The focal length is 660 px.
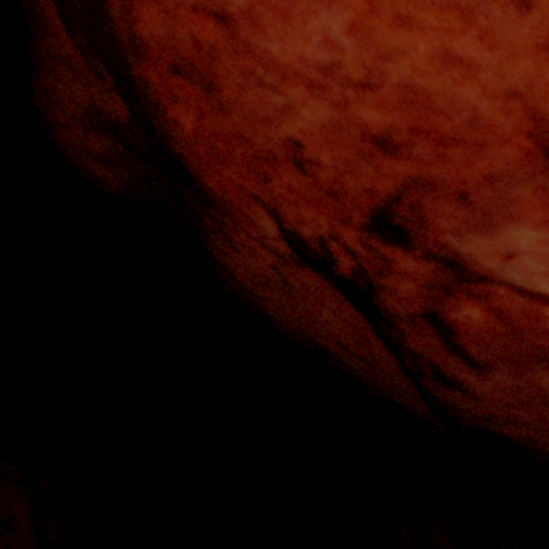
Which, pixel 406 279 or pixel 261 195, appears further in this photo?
pixel 261 195

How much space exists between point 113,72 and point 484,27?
3405 millimetres

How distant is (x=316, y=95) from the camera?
3901mm

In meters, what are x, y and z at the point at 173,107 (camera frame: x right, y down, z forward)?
(-0.73, -1.27, 5.13)

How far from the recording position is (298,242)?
5121mm

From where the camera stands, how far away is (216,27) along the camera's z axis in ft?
13.7

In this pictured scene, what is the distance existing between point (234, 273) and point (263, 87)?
3021mm

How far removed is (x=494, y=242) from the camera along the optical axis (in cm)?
366

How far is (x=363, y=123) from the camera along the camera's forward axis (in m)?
3.77

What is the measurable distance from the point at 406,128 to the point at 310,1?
843 mm

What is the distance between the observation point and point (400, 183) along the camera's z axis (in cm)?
388

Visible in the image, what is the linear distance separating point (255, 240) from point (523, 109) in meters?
3.12

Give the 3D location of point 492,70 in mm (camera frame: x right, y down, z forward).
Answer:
(1043, -975, 2969)

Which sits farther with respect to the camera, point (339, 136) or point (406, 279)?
point (406, 279)

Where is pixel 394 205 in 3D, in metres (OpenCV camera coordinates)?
(0.77, -0.44, 4.04)

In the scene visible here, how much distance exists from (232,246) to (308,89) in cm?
266

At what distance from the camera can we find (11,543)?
15.8 feet

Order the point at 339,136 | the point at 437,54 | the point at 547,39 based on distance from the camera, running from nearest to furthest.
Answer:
the point at 547,39, the point at 437,54, the point at 339,136

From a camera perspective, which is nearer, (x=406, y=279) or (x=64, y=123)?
(x=406, y=279)

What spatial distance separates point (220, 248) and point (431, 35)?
3.96 metres

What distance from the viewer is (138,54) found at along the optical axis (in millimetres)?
4995

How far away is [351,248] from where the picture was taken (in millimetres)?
4667

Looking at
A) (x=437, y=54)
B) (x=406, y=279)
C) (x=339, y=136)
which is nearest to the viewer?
(x=437, y=54)
